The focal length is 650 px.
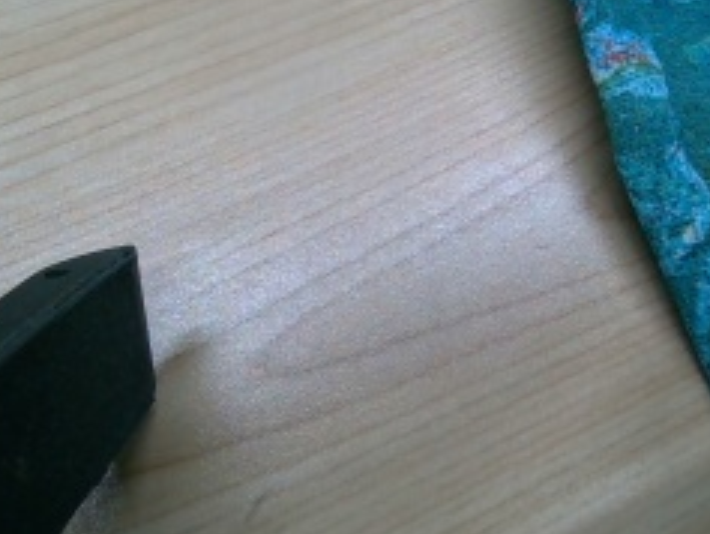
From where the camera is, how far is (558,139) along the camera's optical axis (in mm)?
113

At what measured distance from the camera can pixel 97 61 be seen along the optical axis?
0.413 feet

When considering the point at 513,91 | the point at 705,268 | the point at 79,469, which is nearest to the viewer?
the point at 79,469

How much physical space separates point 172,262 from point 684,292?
0.081m

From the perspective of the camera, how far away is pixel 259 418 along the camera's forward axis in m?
0.097

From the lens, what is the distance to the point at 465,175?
111 mm

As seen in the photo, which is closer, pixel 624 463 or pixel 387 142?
pixel 624 463

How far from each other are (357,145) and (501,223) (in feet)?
0.095

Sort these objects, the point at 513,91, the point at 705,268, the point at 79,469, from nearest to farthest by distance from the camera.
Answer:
the point at 79,469 → the point at 705,268 → the point at 513,91

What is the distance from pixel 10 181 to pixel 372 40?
7.0 centimetres

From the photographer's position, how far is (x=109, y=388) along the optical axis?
0.080 meters

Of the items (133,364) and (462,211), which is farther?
(462,211)

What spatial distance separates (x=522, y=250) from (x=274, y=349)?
4.3cm

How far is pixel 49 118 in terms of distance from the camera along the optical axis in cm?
12.1

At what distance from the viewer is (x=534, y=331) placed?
99 mm

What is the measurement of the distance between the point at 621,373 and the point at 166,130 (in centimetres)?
8.7

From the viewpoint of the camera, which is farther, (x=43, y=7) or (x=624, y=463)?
(x=43, y=7)

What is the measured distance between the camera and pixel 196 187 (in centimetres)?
11.3

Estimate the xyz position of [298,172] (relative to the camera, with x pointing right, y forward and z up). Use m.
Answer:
(-0.010, 0.113, 0.017)

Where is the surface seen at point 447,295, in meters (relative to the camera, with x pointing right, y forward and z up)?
(0.015, 0.103, -0.004)

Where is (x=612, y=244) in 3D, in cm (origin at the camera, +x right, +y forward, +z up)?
(4.3, 10.4, 0.4)

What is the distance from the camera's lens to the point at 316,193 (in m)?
0.112

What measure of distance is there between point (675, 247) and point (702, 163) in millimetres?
18
